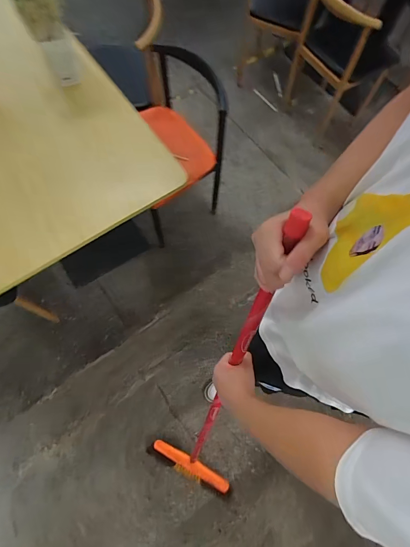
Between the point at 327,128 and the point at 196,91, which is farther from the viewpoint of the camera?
the point at 196,91

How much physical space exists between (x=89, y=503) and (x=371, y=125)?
1430 mm

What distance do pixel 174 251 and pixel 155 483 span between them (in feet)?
3.126

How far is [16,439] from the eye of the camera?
1344 millimetres

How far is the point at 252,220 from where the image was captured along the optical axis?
1.567 meters

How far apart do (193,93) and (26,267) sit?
5.227ft

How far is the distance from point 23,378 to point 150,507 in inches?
28.50

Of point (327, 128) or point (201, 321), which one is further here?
point (327, 128)

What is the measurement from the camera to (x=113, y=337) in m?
1.374

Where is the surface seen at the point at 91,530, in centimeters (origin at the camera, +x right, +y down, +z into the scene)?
(-39.4, 90.2, 114.6)

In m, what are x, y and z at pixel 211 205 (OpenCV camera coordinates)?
(0.037, -0.346, 1.593)

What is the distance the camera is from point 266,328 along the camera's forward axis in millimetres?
563

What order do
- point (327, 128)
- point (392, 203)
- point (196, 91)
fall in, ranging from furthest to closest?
point (196, 91) → point (327, 128) → point (392, 203)

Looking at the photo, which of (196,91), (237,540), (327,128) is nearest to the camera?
(237,540)

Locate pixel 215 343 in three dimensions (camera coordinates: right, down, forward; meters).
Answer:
(0.050, 0.303, 1.376)

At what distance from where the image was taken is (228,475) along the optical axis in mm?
1190

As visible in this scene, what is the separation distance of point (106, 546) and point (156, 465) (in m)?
0.290

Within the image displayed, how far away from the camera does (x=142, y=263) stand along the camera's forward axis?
1.522m

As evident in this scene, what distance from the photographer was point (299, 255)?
343 millimetres

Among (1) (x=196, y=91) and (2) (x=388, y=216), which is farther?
(1) (x=196, y=91)

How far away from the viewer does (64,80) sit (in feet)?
3.021

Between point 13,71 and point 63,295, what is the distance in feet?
2.754

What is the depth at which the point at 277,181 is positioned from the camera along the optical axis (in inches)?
65.70
